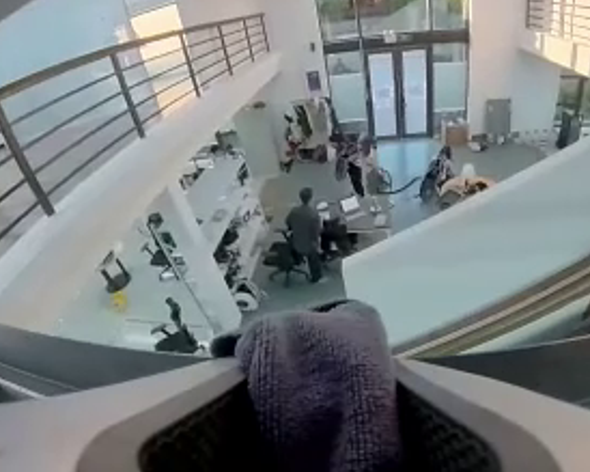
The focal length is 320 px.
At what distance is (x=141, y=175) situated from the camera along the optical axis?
8.376 feet

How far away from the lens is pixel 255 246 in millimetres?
5386

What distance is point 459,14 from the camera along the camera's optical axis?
562.0 centimetres

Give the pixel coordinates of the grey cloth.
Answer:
(315,432)

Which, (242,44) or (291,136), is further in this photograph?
(291,136)

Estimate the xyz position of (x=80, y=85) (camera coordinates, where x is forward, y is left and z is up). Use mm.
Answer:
(2171, 1689, 1132)

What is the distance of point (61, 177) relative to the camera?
2.036 m

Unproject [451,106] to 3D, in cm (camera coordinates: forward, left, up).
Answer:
(700.4, -376.0, 310.9)

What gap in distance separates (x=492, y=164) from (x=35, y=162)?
7610 millimetres

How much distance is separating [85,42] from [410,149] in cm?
687.9

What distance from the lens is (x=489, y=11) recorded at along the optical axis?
5.305 meters

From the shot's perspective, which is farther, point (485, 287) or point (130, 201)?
point (130, 201)

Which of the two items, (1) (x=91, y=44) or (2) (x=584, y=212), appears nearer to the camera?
(2) (x=584, y=212)

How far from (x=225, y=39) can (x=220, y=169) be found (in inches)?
82.39

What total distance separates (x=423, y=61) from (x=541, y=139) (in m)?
3.703

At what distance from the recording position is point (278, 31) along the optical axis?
637.6 cm

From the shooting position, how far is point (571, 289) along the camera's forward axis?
1893 millimetres

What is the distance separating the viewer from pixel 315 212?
13.165ft
